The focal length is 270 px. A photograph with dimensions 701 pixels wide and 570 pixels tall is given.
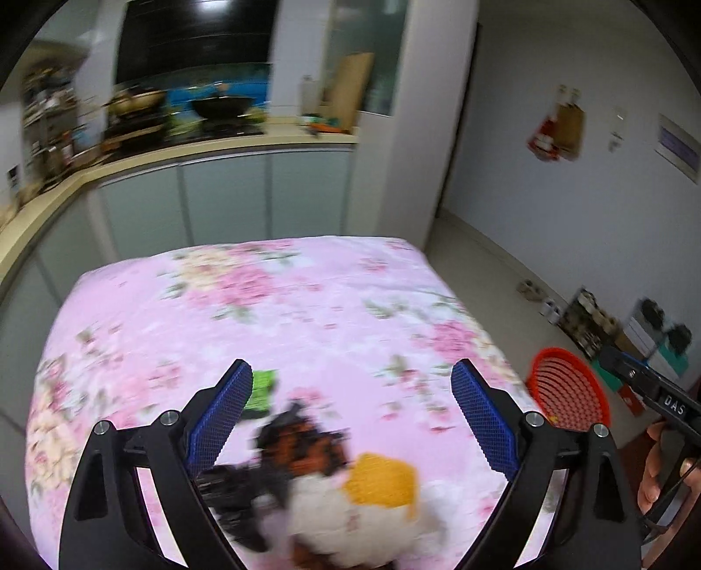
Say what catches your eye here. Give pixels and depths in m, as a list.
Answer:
- green wrapper (263,388): 0.236 m
- floral cloth (263,307): 0.337 m

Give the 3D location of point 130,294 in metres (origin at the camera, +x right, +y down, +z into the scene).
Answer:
(-0.320, 0.004, 0.298)

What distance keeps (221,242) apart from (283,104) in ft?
2.965

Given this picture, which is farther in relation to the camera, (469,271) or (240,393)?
(469,271)

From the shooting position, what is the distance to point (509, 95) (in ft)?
4.635

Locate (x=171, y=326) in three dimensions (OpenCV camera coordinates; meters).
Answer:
(-0.224, 0.045, 0.285)

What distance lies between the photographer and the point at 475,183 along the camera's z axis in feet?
6.743

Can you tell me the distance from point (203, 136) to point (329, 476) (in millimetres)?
1234

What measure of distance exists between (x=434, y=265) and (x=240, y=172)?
1.334m

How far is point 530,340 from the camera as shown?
131.4cm

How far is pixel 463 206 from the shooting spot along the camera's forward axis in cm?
224.9

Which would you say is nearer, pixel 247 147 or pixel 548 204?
pixel 247 147

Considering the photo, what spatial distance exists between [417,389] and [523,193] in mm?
2074

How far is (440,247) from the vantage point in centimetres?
197.8

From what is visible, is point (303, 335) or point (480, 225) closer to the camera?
point (303, 335)

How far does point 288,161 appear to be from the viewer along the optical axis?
3.302ft

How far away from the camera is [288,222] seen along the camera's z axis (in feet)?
3.923

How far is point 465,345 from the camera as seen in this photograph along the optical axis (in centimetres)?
32.9
